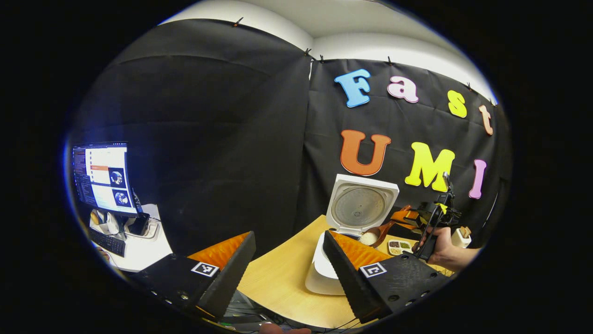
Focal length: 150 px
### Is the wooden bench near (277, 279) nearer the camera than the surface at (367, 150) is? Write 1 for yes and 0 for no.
1

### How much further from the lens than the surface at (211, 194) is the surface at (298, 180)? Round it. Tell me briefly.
40 centimetres.

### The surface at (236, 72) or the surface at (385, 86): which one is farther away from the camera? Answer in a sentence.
The surface at (385, 86), it's more distant.

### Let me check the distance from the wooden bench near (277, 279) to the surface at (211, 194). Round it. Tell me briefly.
Around 48 centimetres.

